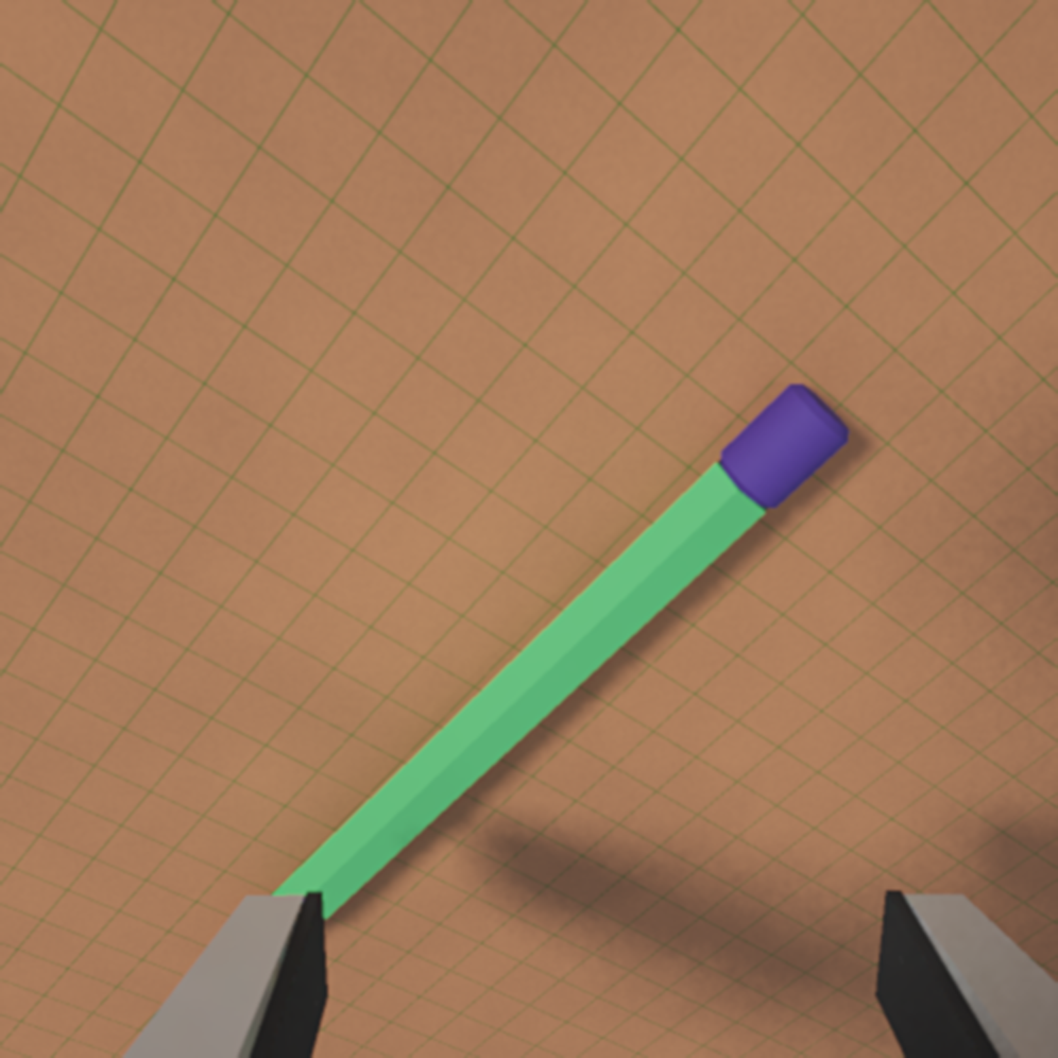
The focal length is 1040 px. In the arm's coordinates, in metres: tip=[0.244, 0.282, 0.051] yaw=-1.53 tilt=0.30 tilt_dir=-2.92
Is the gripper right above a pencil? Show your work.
Pencil: pixel (582, 635)
Spot straight below the gripper: (575, 746)
Error right in the image ~ -0.001 m
Error up in the image ~ 0.030 m
Image right, in the arm's axes = (cos(yaw), sin(yaw)) = (cos(-1.53), sin(-1.53)) = (0.041, -0.999)
Image up, in the arm's axes = (-sin(yaw), cos(yaw)) = (0.999, 0.041)
Move = error right * image right + error up * image up = -0.001 * (0.041, -0.999) + 0.030 * (0.999, 0.041) = (0.030, 0.002) m
New position = tip + move = (0.244, 0.282) + (0.030, 0.002) = (0.274, 0.284) m
Distance to move = sqrt(0.030**2 + 0.002**2) = 0.030 m
Lined up (within 0.02 m)? 0.030 >= 0.02, so no
